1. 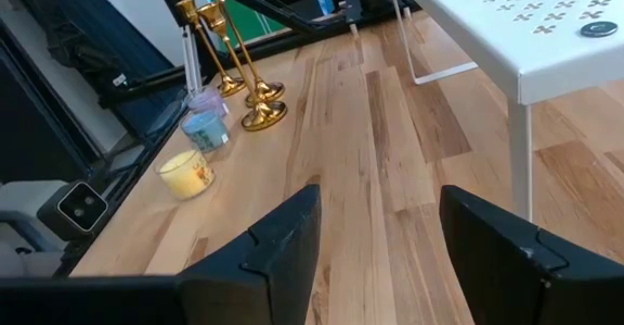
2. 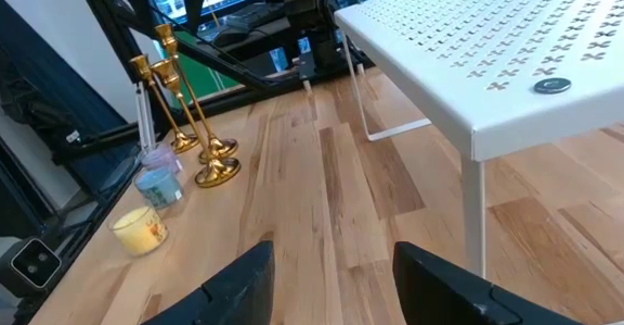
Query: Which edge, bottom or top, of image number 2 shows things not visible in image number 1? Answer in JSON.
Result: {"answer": "top"}
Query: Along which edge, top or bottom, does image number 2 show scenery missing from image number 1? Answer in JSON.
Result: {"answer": "top"}
